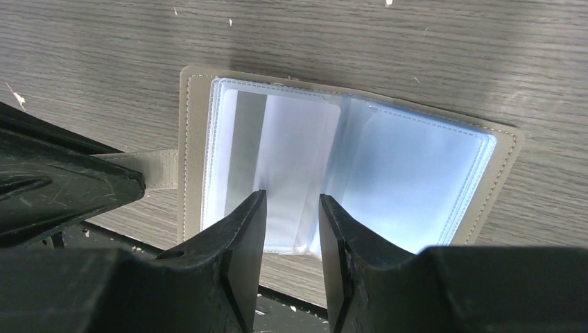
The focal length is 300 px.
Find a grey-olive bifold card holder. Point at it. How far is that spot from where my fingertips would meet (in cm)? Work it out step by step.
Where the fingertips would meet: at (289, 201), depth: about 14.9 cm
Grey-olive bifold card holder: at (297, 139), depth: about 14.1 cm
Forward = object depth - fingertip depth = 14.1 - 14.9 = -0.8 cm
Right of the fingertips: about 0.4 cm
Down from the fingertips: about -3.0 cm
Straight-line distance = sqrt(forward^2 + right^2 + down^2) = sqrt((-0.8)^2 + 0.4^2 + (-3.0)^2) = 3.1 cm
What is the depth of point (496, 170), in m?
0.141
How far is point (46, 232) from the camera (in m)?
0.120
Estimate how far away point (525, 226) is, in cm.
14.7
